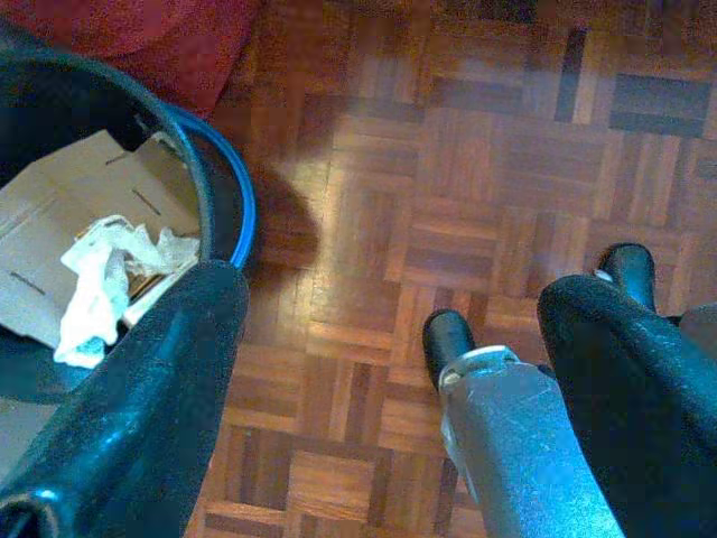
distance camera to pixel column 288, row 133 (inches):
25.3
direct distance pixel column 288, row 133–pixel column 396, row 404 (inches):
16.3
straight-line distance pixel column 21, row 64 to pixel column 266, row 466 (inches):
22.6
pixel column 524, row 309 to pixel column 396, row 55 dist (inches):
15.5
